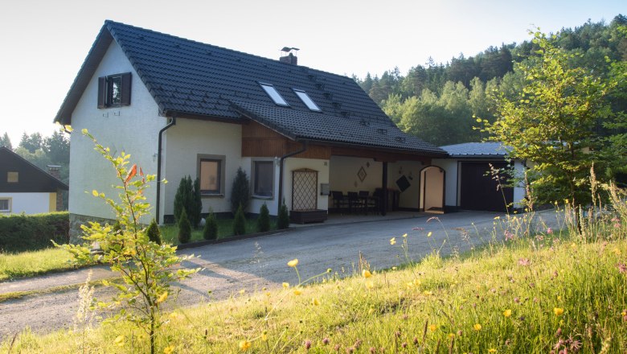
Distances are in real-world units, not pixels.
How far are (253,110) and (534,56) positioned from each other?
944 centimetres

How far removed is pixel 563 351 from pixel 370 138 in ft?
54.6

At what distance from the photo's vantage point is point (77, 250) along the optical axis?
135 inches

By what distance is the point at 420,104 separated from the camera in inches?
1976

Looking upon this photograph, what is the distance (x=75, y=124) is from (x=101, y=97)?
2.13 metres

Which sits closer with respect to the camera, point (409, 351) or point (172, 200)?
point (409, 351)

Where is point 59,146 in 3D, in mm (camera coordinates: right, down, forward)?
(-37965, -4498, 79438)

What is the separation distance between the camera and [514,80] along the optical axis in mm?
56344

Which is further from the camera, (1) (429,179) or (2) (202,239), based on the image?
(1) (429,179)

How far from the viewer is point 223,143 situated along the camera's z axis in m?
17.6

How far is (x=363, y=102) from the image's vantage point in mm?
25062

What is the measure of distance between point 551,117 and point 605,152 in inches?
43.8

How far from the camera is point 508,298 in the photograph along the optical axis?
4.18 meters

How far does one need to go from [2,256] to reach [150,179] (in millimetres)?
10086

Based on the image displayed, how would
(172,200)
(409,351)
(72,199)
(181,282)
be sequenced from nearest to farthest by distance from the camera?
(409,351) → (181,282) → (172,200) → (72,199)

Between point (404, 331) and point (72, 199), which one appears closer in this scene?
point (404, 331)

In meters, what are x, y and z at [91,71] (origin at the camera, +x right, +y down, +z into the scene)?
(-7.99, -3.80, 19.14)

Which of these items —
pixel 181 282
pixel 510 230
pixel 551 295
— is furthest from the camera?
pixel 510 230

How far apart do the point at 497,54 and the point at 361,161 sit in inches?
2139

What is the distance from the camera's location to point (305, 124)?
17656 mm

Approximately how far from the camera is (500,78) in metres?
67.9

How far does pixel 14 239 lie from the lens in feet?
71.7

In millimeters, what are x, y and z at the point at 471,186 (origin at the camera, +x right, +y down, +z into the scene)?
(6639, 389, 22375)
